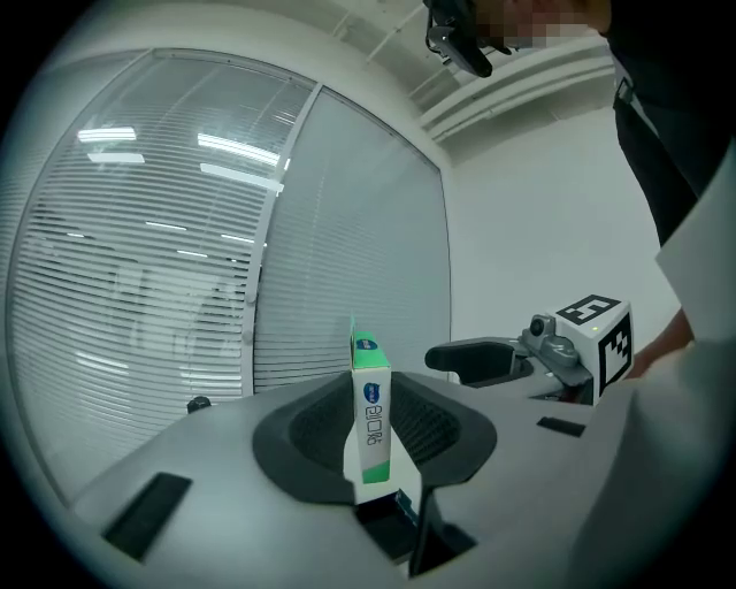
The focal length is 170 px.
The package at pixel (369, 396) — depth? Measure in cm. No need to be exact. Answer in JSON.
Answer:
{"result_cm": 9}
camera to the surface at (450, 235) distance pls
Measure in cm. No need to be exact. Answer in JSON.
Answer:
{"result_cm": 110}
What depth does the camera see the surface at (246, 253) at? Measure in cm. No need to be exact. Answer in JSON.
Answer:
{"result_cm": 45}
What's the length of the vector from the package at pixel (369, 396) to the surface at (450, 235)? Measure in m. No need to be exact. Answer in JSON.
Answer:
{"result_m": 1.25}
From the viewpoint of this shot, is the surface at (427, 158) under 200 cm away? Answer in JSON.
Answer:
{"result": true}
